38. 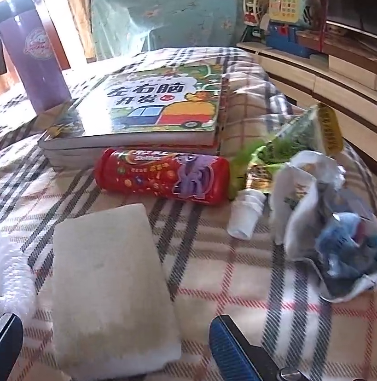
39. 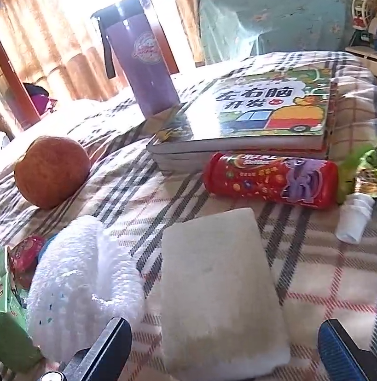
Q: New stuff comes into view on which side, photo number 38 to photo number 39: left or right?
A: left
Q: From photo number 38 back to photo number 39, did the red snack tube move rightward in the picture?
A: yes
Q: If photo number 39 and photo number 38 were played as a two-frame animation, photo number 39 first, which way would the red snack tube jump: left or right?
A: left
